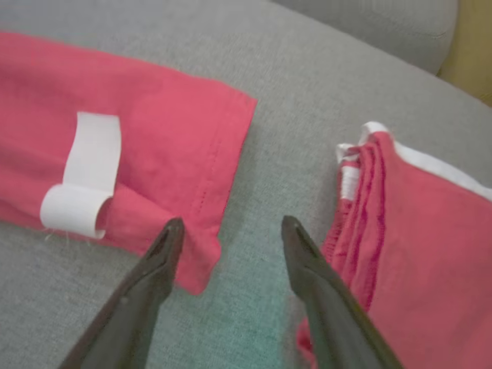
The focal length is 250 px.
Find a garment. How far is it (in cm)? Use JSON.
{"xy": [2, 103], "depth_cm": 12.5}
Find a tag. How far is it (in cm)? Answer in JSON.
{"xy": [87, 168], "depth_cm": 11.3}
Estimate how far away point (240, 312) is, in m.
0.135
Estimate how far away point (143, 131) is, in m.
0.128
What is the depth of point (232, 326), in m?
0.133
